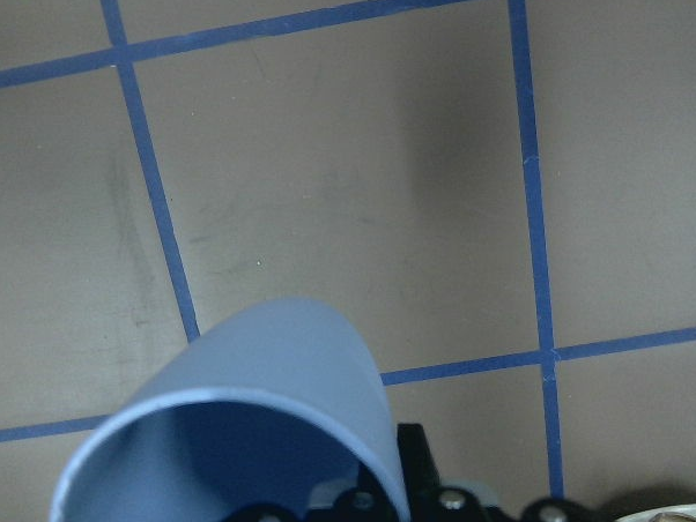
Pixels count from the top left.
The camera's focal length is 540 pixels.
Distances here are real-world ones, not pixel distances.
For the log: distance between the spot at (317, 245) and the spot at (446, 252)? Around 8.4 centimeters.
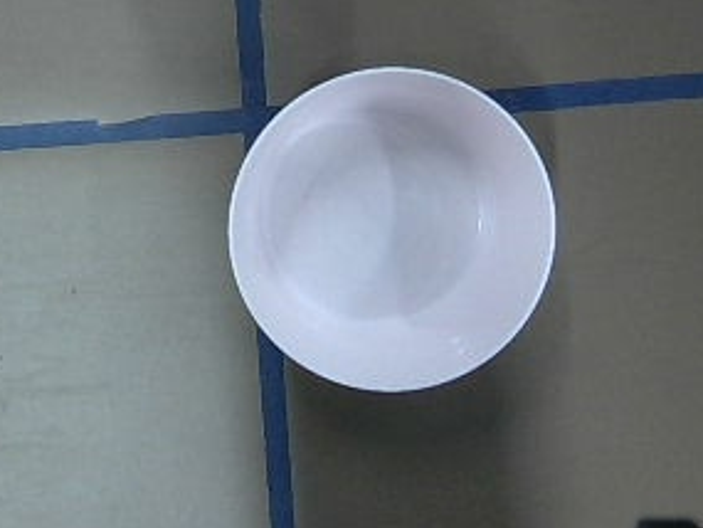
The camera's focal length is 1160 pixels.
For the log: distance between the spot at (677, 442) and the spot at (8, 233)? Around 28.5 centimeters.
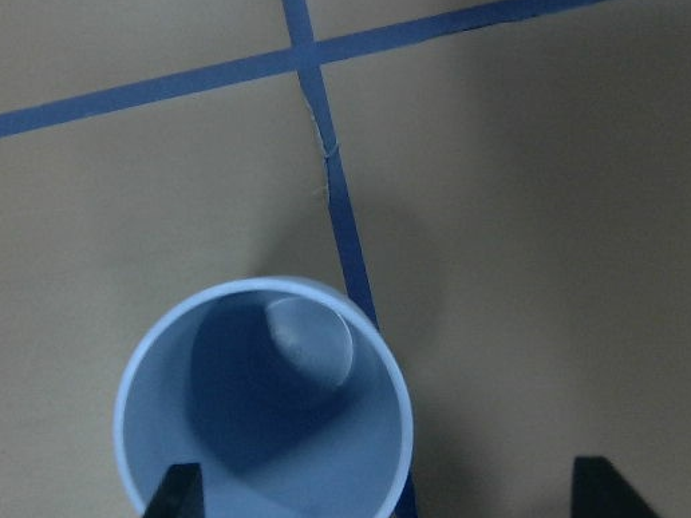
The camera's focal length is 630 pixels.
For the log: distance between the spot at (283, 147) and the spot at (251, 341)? Around 8.7 centimeters.
